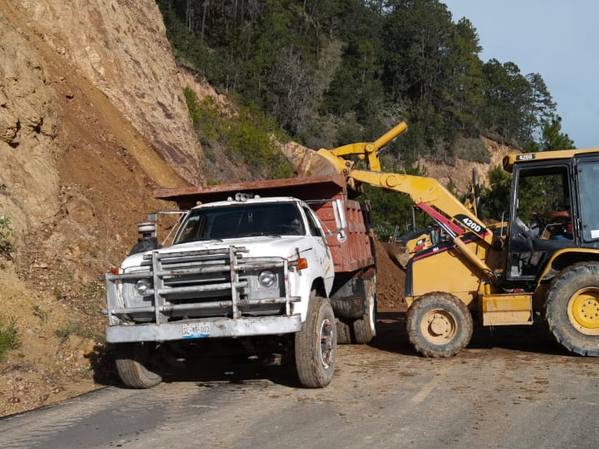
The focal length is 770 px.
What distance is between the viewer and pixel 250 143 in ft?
104

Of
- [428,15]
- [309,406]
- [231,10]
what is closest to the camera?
[309,406]

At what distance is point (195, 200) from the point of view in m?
11.6

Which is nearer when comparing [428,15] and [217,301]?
[217,301]

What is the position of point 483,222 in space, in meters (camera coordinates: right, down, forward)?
(2.79, -0.04, 11.60)

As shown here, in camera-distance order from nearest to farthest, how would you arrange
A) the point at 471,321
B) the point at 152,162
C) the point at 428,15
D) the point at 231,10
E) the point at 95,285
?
the point at 471,321 < the point at 95,285 < the point at 152,162 < the point at 231,10 < the point at 428,15

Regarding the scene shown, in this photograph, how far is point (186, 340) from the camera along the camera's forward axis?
29.8 ft

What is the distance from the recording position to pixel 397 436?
6.40 metres

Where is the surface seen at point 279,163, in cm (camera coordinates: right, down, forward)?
(-83, -258, 3242)

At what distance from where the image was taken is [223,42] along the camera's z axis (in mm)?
47474

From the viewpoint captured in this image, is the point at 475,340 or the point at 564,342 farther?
the point at 475,340

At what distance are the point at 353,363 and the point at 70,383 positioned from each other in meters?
3.68

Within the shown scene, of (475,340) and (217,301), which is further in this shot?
(475,340)

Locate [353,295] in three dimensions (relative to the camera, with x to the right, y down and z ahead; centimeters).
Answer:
(83, 109, 1173)

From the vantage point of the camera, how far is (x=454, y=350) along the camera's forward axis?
419 inches

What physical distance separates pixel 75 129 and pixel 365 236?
7.23 m

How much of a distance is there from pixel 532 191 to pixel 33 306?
859 centimetres

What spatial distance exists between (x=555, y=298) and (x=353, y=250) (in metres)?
3.13

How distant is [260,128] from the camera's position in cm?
3607

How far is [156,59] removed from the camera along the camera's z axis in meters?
24.0

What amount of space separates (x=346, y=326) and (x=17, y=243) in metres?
5.64

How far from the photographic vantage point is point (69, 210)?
48.6 ft

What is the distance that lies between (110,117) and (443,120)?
46.0m
